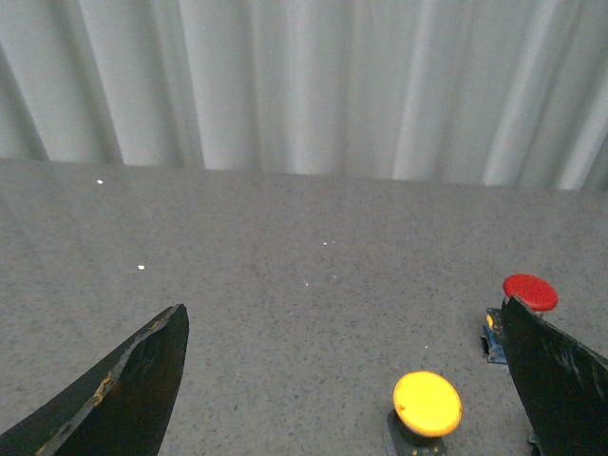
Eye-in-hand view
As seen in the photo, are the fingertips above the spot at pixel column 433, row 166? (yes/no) No.
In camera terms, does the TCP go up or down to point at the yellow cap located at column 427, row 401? Down.
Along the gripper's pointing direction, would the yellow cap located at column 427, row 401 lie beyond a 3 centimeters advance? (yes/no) Yes.
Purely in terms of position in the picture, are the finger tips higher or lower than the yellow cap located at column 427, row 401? Higher.
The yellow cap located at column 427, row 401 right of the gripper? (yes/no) Yes.
